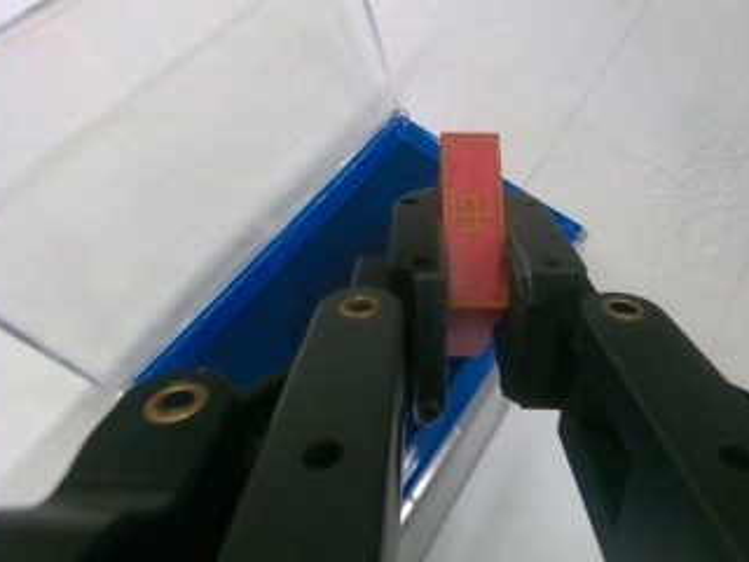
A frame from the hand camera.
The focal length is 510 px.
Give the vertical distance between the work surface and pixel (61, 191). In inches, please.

Its height is 0.0 in.

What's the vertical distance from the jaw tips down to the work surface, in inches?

I'd estimate 2.8 in.

